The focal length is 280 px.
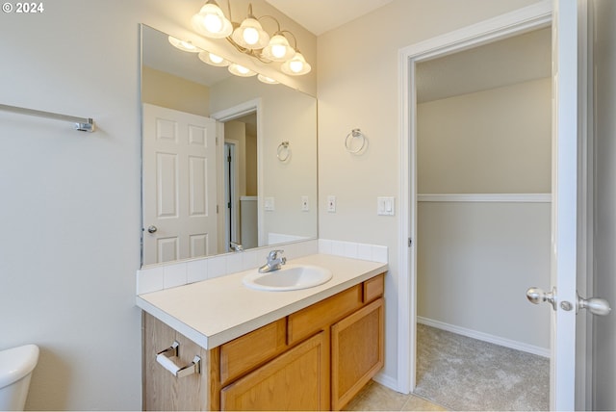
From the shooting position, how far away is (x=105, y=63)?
3.72 ft

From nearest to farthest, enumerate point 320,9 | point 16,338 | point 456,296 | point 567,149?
1. point 567,149
2. point 16,338
3. point 320,9
4. point 456,296

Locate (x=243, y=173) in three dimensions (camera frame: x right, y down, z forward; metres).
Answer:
(-0.40, -0.20, 1.72)

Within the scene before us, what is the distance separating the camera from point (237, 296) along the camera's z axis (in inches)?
47.4

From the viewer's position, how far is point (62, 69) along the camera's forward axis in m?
1.04

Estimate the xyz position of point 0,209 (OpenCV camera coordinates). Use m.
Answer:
(-1.01, 0.01, 0.93)

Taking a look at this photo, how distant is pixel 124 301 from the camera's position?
3.87 ft

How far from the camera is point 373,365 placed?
5.57 feet

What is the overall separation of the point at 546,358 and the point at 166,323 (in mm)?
2619

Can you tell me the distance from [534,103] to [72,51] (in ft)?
9.95

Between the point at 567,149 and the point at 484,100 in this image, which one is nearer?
the point at 567,149

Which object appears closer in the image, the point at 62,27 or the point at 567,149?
the point at 567,149

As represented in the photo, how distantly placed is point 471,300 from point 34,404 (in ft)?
9.20

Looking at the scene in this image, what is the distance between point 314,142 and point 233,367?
5.12 ft

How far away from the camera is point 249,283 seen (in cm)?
134

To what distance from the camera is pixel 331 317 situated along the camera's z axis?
4.50ft

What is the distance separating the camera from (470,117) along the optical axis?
263 centimetres

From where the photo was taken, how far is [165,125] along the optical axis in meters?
1.33

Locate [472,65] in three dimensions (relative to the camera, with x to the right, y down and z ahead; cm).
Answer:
(125, -106, 214)

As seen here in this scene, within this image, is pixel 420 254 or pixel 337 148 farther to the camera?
pixel 420 254

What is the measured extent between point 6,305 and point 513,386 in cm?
259

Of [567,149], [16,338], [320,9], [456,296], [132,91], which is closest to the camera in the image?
[567,149]

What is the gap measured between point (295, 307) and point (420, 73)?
212 cm
